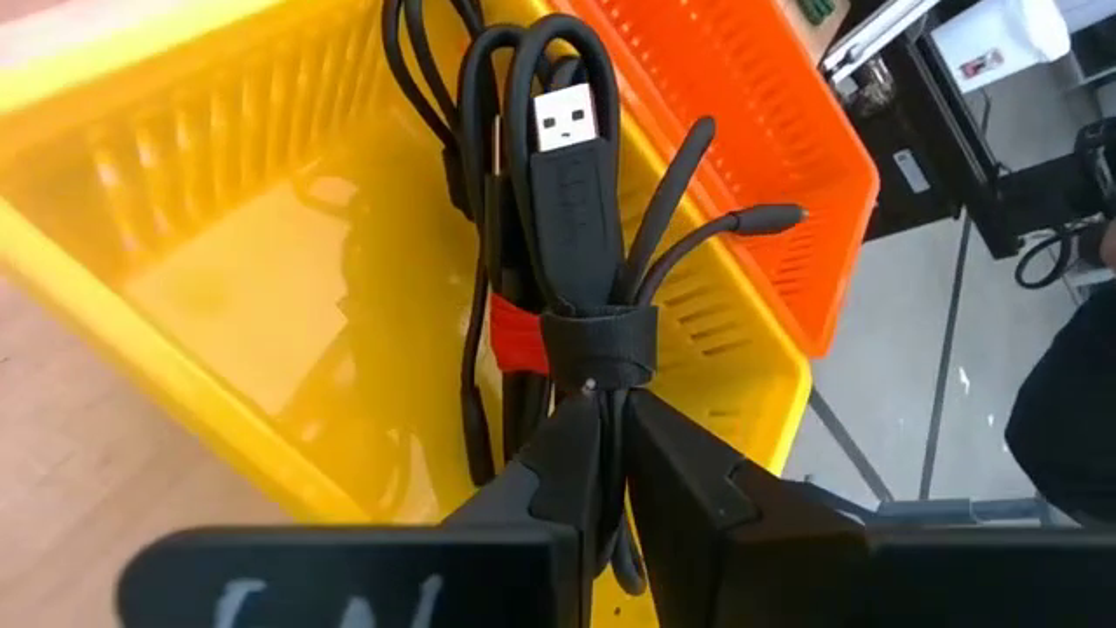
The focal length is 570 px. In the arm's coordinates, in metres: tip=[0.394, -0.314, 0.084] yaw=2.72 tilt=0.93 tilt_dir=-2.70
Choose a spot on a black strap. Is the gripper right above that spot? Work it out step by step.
Black strap: pixel (593, 358)
Spot straight below the gripper: (436, 443)
Offset right in the picture ≈ -0.014 m, ignoring height (the point only appears right of the landing spot because of the viewpoint)
Offset up in the picture ≈ 0.008 m
Picture right, in the arm's axes = (cos(yaw), sin(yaw)) = (cos(2.72), sin(2.72)) = (-0.912, 0.409)
Picture up, in the arm's axes = (-sin(yaw), cos(yaw)) = (-0.409, -0.912)
Move = offset right × picture right + offset up × picture up = -0.014 × (-0.912, 0.409) + 0.008 × (-0.409, -0.912) = (0.009, -0.013) m
Target = tip + move = (0.394, -0.314) + (0.009, -0.013) = (0.403, -0.327) m
Length of the move = √(0.009² + (-0.013)²) = 0.016 m
Lined up (within 0.02 m)? 0.016 < 0.02, so yes
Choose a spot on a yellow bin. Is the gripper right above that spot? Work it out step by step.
Yellow bin: pixel (229, 262)
Spot straight below the gripper: (436, 443)
Offset right in the picture ≈ -0.058 m
Offset up in the picture ≈ 0.040 m
Picture right, in the arm's axes = (cos(yaw), sin(yaw)) = (cos(2.72), sin(2.72)) = (-0.912, 0.409)
Picture up, in the arm's axes = (-sin(yaw), cos(yaw)) = (-0.409, -0.912)
Move = offset right × picture right + offset up × picture up = -0.058 × (-0.912, 0.409) + 0.040 × (-0.409, -0.912) = (0.037, -0.060) m
Target = tip + move = (0.394, -0.314) + (0.037, -0.060) = (0.431, -0.374) m
Length of the move = √(0.037² + (-0.060)²) = 0.070 m
Lined up (within 0.02 m)? 0.070 ≥ 0.02, so no
